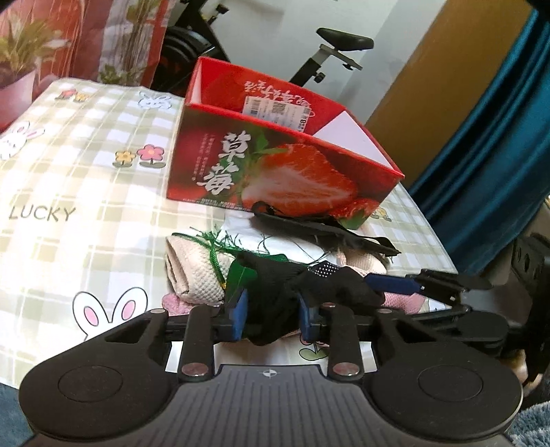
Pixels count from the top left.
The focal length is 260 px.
**Find the depth of pixel (299, 53). Give it in cm.**
111.0

**Pixel (283, 351) vs pixel (321, 175): is the first one farther from the camera? Yes or no?**
no

**Looking at this photo, what's the depth of pixel (93, 249)? Give it in cm.**
21.6

**Tell me the distance from the viewpoint to pixel (281, 182). Give it in cm.**
31.0

**Pixel (429, 267) — depth? Give it in cm.**
44.8

